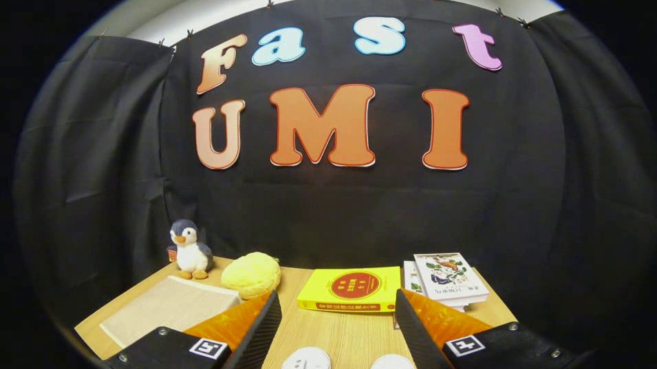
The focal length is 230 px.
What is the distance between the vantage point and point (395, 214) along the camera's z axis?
27.19 inches

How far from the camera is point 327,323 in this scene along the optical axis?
0.407m

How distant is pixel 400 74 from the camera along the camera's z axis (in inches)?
24.72

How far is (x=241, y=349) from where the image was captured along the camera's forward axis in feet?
0.216

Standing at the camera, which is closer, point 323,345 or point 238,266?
point 323,345

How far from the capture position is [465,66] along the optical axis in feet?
1.867

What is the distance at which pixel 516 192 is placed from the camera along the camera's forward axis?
1.887ft

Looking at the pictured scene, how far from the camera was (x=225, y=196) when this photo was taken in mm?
849

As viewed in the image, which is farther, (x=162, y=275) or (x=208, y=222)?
(x=208, y=222)

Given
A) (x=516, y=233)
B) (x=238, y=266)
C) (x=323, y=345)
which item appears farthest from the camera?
(x=516, y=233)

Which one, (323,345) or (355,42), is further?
(355,42)

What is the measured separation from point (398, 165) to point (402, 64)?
0.394 m

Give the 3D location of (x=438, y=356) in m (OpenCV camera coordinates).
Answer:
(0.044, 0.078, 0.056)

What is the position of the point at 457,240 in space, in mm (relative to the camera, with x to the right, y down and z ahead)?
(432, 210, 648)

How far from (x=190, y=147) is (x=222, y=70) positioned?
1.367ft

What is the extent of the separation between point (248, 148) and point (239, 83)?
0.316 metres

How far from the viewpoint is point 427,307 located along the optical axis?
103 millimetres

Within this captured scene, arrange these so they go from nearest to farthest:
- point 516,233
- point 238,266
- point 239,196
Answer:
point 238,266 < point 516,233 < point 239,196

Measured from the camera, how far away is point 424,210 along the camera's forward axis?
2.189 ft

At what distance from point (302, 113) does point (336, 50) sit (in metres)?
0.295

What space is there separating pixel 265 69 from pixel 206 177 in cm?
55.8

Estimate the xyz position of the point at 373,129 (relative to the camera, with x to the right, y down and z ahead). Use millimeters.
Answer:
(137, -198, 675)

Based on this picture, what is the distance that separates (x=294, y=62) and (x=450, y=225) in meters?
0.846
